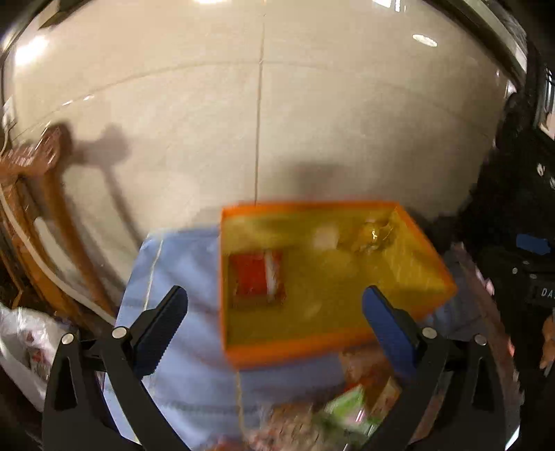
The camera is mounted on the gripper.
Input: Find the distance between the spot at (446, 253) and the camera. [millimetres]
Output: 418mm.
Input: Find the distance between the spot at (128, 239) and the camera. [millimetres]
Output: 429mm.
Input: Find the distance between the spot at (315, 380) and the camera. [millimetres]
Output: 239mm.
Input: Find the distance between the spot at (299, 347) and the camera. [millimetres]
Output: 184mm.
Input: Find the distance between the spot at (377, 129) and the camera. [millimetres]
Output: 295mm.
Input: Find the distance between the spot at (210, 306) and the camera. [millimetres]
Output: 313mm.
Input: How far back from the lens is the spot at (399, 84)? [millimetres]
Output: 235mm.
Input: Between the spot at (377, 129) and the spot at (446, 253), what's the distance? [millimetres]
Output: 379mm.
